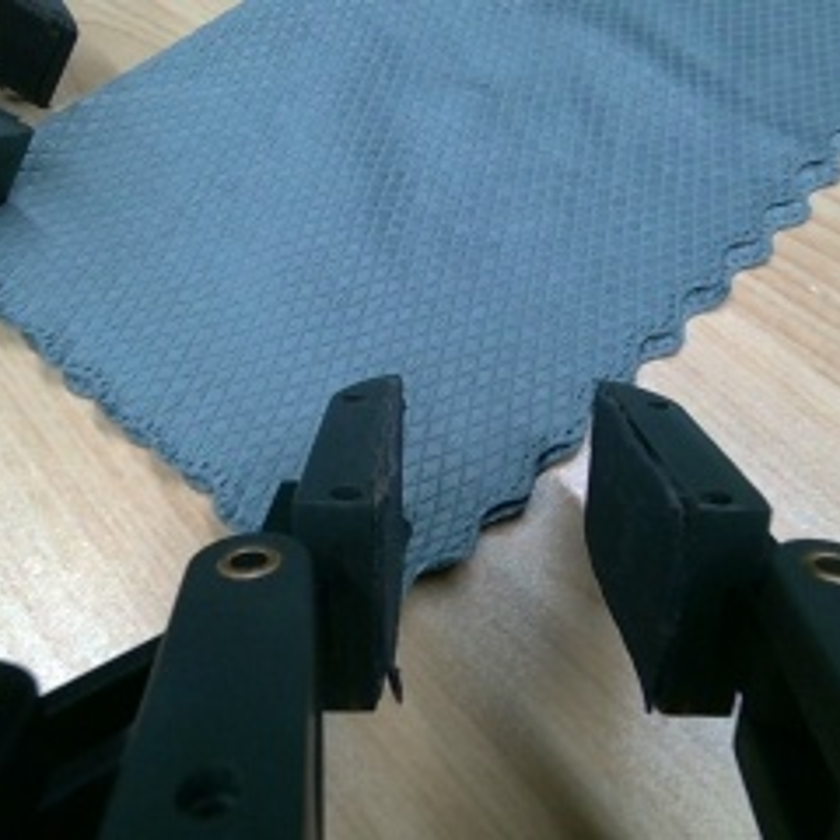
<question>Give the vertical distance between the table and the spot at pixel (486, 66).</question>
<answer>0.000 meters.</answer>
